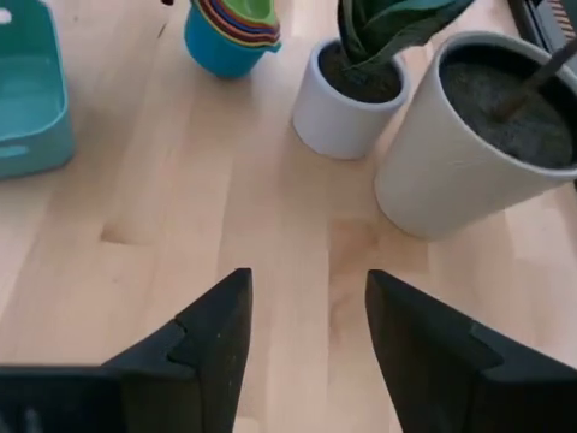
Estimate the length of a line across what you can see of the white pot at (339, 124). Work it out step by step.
Physical size ≈ 8.8 cm
Edges: (301, 88), (392, 115)
Size in pixels = √((392 - 301)² + (115 - 88)²) = 95 px
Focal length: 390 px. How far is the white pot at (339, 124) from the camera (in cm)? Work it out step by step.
Depth = focal length × physical size / size in pixels = 390 × 8.8 / 95 = 36.1 cm
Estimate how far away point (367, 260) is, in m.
0.344
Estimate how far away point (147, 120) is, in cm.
36.7
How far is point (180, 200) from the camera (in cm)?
33.5
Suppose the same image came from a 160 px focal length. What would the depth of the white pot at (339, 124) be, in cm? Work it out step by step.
Depth = focal length × physical size / size in pixels = 160 × 8.8 / 95 = 14.8 cm
